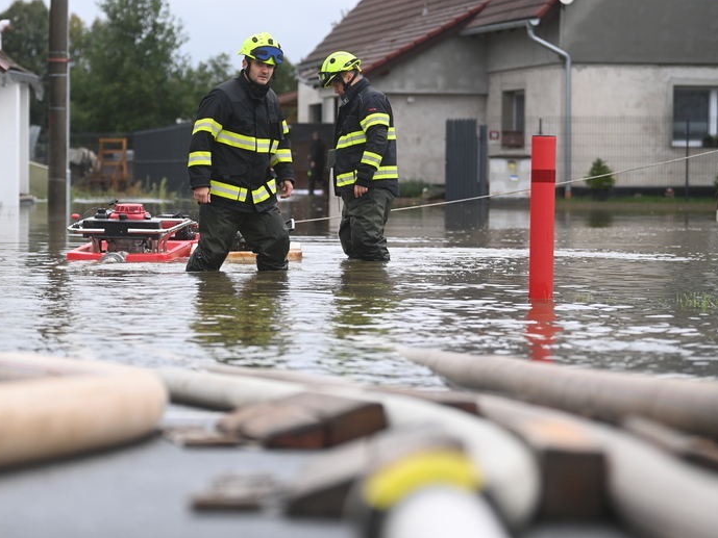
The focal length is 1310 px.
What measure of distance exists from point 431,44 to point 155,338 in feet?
91.1

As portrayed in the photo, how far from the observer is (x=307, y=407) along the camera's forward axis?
166 inches

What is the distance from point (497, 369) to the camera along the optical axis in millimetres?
5096

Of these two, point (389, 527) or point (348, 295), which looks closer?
point (389, 527)

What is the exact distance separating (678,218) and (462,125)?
31.7 feet

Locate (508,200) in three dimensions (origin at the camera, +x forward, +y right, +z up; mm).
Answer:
(31242, 3560, 1643)

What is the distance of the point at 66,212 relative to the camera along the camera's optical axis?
22622 millimetres

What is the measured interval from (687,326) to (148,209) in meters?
18.3

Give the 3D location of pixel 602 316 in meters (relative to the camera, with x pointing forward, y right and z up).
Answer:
(7.67, 1.43, -0.28)

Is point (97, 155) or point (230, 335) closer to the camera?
point (230, 335)

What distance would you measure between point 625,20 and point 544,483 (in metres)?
28.2

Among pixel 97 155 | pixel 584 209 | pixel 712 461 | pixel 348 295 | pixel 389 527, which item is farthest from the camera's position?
pixel 97 155

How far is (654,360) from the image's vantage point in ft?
19.6

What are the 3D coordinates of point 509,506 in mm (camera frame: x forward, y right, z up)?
(3197, 367, -581)

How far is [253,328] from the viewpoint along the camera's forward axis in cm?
704

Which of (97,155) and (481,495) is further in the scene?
(97,155)

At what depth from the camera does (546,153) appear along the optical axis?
8.14 m

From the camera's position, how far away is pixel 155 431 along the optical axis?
4.40m

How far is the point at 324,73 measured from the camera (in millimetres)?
11253

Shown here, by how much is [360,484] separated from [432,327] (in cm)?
409

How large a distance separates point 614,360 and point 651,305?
2.46m

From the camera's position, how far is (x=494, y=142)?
32.7 metres

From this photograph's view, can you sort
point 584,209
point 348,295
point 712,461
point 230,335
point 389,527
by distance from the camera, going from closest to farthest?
point 389,527
point 712,461
point 230,335
point 348,295
point 584,209
